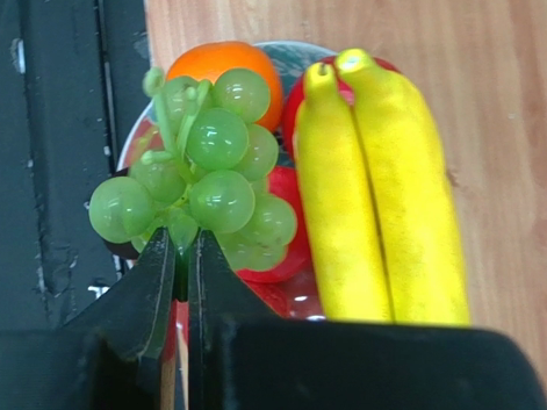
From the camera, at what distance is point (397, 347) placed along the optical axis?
3.6cm

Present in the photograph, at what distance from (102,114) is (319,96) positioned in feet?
0.673

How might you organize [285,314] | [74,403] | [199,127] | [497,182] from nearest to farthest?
[74,403] → [199,127] → [285,314] → [497,182]

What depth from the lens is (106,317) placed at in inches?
3.14

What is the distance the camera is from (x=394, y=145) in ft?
0.821

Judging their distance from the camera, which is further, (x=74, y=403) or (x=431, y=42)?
(x=431, y=42)

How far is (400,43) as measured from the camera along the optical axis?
374mm

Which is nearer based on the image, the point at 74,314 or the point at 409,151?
the point at 409,151

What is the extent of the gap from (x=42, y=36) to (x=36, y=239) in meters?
0.158

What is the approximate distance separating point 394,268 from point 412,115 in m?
0.075

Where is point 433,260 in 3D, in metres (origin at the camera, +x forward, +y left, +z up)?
(0.255, -0.074, -0.026)

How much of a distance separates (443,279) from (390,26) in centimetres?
20.2

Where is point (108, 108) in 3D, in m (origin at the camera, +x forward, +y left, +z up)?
(0.371, 0.128, 0.075)

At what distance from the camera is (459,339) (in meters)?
0.037

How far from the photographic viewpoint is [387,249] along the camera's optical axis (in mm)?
265

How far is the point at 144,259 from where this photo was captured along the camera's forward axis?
11.1 cm

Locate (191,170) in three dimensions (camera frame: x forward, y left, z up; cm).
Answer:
(15.0, 2.5, 1.1)

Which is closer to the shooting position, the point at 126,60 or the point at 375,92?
the point at 375,92

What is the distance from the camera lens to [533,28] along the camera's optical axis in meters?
0.378

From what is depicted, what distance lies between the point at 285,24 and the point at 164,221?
0.264m

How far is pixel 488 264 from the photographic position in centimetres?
38.2

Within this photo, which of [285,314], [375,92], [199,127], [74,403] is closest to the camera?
[74,403]

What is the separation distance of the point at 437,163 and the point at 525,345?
0.196 metres
